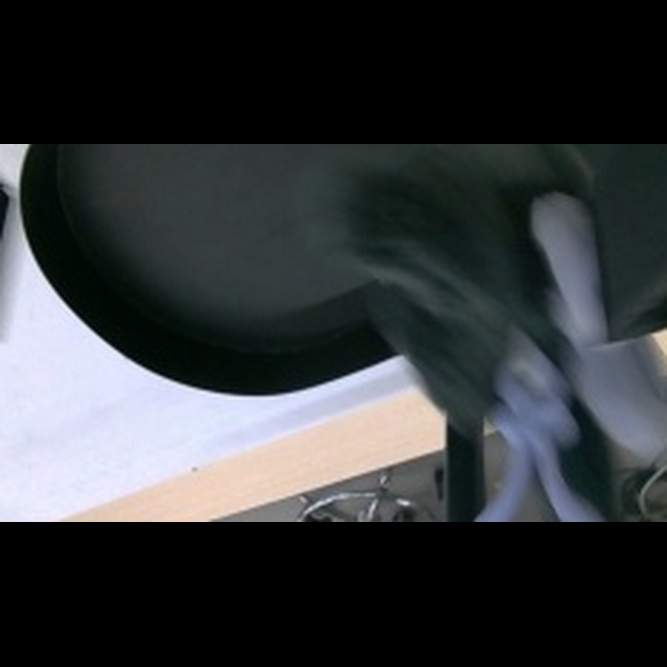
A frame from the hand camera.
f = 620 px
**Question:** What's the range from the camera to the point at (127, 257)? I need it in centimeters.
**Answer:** Around 29.0 cm.

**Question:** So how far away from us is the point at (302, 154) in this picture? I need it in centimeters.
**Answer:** Around 24.8 cm.

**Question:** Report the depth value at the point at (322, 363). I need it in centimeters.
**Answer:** Around 29.4 cm.

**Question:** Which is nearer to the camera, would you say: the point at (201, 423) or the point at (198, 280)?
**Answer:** The point at (198, 280).

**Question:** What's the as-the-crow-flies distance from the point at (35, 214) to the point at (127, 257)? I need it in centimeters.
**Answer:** Around 4.5 cm.

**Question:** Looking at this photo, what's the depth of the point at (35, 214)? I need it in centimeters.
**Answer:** Around 25.4 cm.

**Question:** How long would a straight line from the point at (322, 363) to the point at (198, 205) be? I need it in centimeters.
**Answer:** Around 9.0 cm.

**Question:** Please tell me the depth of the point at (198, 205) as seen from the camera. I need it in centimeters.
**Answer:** Around 26.9 cm.

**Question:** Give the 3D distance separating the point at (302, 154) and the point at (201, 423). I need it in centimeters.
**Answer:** Around 18.2 cm.

